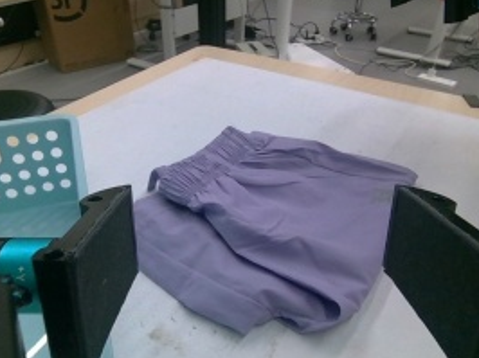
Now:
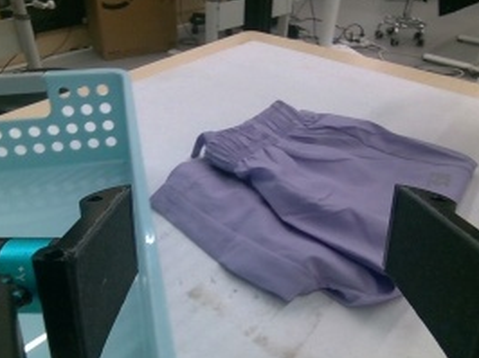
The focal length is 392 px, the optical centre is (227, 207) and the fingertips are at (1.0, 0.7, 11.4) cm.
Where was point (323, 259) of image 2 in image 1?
[274, 291]
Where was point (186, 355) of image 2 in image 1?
out of view
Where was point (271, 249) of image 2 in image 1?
[225, 284]
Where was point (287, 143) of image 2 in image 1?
[238, 170]
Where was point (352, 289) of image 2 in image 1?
[303, 316]
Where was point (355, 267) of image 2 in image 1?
[305, 295]
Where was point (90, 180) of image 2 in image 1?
[49, 223]
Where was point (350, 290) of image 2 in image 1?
[301, 318]
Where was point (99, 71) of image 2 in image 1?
[48, 117]
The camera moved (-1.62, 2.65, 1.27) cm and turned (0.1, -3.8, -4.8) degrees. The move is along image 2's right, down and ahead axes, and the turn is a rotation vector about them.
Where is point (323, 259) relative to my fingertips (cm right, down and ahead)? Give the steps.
Match in image 1: (274, 291)
Lens distortion: small
With the camera's turn undone = (274, 291) rotated by (-0.1, 3.8, 4.8) degrees = (293, 297)
Shift in y = 297 - 259 = 38 px
Pixels from centre = 297 - 207 = 90 px
Depth = (focal length * move down - pixels from centre * move ahead) / shift = (392 * 2.65 - 90 * 1.27) / 38 = (1038.8 - 114.3) / 38 = 924.5 / 38 = 24.3 cm
Right of the camera = (x - centre x) * depth / focal length = (323 - 227) * 24.3 / 392 = 6.0 cm
Down from the camera = (y - centre y) * depth / focal length = (259 - 207) * 24.3 / 392 = 3.2 cm
Offset = (right, down, depth) - fingertips = (6.0, 3.2, 24.3) - (1.0, 0.7, 11.4) = (5.0, 2.5, 12.9) cm
Between the fingers? no
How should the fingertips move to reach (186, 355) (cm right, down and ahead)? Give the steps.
Match in image 1: out of view, so can't triangulate
Depth by eye ~ 21.3 cm
Right of the camera = (x - centre x) * depth / focal length = (186 - 227) * 21.3 / 392 = -2.2 cm
Down from the camera = (y - centre y) * depth / focal length = (355 - 207) * 21.3 / 392 = 8.0 cm
Offset = (right, down, depth) - fingertips = (-2.2, 8.0, 21.3) - (1.0, 0.7, 11.4) = (-3.2, 7.3, 9.9) cm
Between the fingers? no
